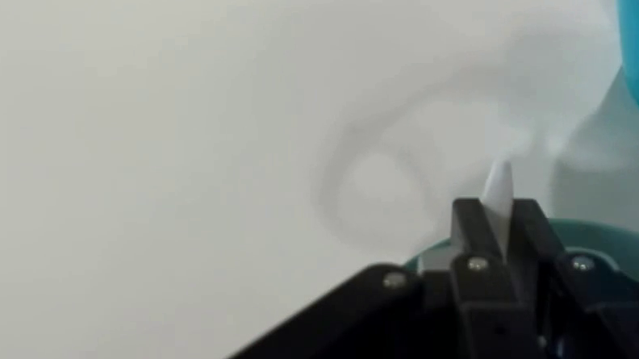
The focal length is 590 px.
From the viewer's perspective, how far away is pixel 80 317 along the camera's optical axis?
360 mm

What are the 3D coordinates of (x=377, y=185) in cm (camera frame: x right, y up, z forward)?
(3.1, -0.3, 30.9)

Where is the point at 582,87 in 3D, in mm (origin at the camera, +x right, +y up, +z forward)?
(130, 46, 280)

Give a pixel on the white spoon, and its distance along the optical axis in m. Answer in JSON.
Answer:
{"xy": [500, 187], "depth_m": 0.166}

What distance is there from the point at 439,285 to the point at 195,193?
24.9cm

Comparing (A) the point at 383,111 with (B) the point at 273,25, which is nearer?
(A) the point at 383,111

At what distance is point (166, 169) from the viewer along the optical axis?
0.37m

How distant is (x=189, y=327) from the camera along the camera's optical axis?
328 millimetres

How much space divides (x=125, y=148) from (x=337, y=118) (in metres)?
0.14

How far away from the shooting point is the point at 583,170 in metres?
0.27

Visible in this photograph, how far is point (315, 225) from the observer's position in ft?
1.04

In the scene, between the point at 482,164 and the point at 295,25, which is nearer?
the point at 482,164

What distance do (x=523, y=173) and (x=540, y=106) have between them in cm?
3.6

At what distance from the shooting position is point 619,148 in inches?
10.38

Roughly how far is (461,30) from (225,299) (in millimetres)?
194

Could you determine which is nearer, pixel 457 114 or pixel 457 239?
pixel 457 239

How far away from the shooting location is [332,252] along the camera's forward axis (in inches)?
12.09

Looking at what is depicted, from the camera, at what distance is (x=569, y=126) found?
0.28 m
